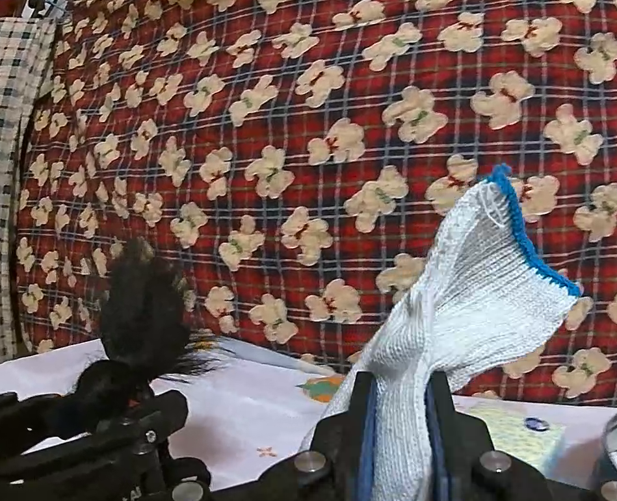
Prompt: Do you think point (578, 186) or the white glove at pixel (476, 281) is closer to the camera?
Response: Pretty sure it's the white glove at pixel (476, 281).

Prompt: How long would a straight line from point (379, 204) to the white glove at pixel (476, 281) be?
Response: 372 millimeters or so.

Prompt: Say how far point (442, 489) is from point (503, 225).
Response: Roughly 86 millimeters.

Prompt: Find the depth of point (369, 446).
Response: Approximately 86 millimeters.

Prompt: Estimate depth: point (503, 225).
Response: The depth is 118 millimeters.

